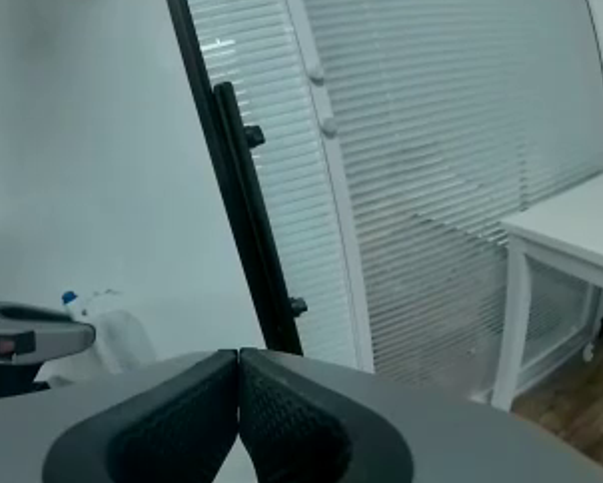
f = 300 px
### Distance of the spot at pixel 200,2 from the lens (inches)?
18.3 in

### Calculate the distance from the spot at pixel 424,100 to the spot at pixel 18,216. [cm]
78.8 cm

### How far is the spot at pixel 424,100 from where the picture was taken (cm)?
65.1 cm

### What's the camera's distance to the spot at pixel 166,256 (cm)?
30.0 cm

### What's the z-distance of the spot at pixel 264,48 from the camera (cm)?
52.4 cm

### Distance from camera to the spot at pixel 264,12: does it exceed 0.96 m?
no

